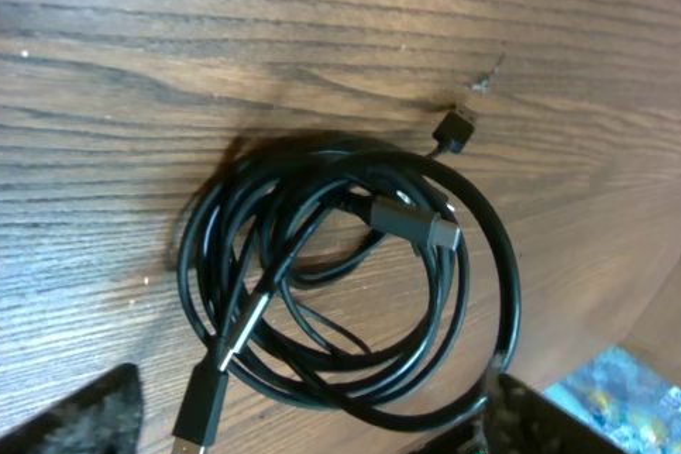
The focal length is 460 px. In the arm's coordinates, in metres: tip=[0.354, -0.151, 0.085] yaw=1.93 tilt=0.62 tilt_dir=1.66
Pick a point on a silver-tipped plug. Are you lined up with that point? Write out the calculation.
Silver-tipped plug: at (195, 447)
Spot straight below the gripper: (161, 193)
Gap right in the picture ≈ -0.019 m, ignoring height (the point only appears right of the landing spot because of the viewpoint)
Gap up in the picture ≈ -0.068 m
Picture right, in the arm's axes = (cos(yaw), sin(yaw)) = (cos(1.93), sin(1.93)) = (-0.352, 0.936)
Picture up, in the arm's axes = (-sin(yaw), cos(yaw)) = (-0.936, -0.352)
Move = gap right · picture right + gap up · picture up = -0.019 · (-0.352, 0.936) + (-0.068) · (-0.936, -0.352) = (0.070, 0.006) m
Target = tip + move = (0.354, -0.151) + (0.070, 0.006) = (0.424, -0.145) m
Distance to move = √(0.070² + 0.006²) = 0.070 m
Lined up (within 0.02 m)? 0.070 ≥ 0.02, so no
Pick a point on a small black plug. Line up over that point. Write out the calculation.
Small black plug: at (460, 124)
Spot straight below the gripper: (161, 193)
Gap right in the picture ≈ 0.140 m
Gap up in the picture ≈ 0.000 m
Picture right, in the arm's axes = (cos(yaw), sin(yaw)) = (cos(1.93), sin(1.93)) = (-0.352, 0.936)
Picture up, in the arm's axes = (-sin(yaw), cos(yaw)) = (-0.936, -0.352)
Move = gap right · picture right + gap up · picture up = 0.140 · (-0.352, 0.936) + 0.000 · (-0.936, -0.352) = (-0.049, 0.131) m
Target = tip + move = (0.354, -0.151) + (-0.049, 0.131) = (0.305, -0.020) m
Distance to move = √((-0.049)² + 0.131²) = 0.140 m
Lined up before moving (within 0.02 m)? 0.140 ≥ 0.02, so no
